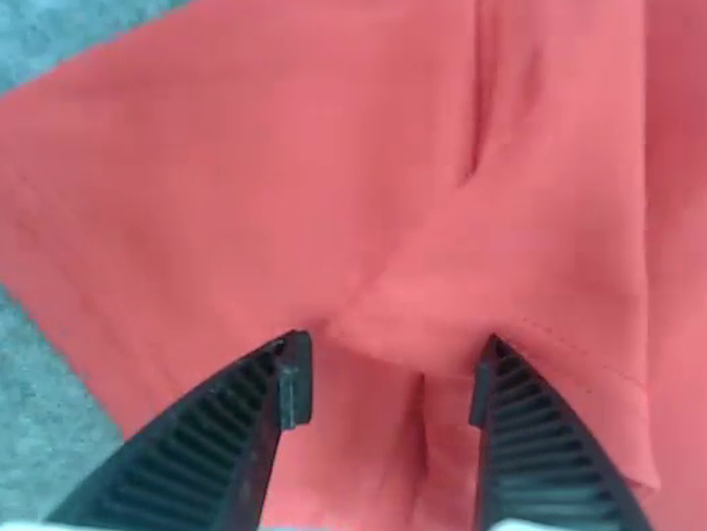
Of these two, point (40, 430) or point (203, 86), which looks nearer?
point (203, 86)

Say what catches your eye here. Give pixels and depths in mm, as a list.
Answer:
- red shirt (313, 132): 122 mm

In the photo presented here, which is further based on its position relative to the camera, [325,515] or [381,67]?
[325,515]

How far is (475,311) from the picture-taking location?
13.5cm

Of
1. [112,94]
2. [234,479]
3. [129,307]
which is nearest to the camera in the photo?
[234,479]

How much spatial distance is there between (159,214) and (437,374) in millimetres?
71

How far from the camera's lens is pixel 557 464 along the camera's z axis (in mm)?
92

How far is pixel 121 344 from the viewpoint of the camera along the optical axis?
13.8 cm

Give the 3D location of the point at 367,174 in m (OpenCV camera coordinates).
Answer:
(0.003, -0.019, 0.125)

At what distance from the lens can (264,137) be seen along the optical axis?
0.122 meters

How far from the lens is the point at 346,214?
0.127 metres

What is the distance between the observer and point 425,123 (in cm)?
12.2

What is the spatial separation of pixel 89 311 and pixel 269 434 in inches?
2.04

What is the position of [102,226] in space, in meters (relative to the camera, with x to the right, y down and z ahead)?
(-0.052, -0.008, 0.125)

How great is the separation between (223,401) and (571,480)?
0.058 meters

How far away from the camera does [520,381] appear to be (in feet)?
0.377

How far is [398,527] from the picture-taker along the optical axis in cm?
15.4

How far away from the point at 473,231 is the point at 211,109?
0.196 feet
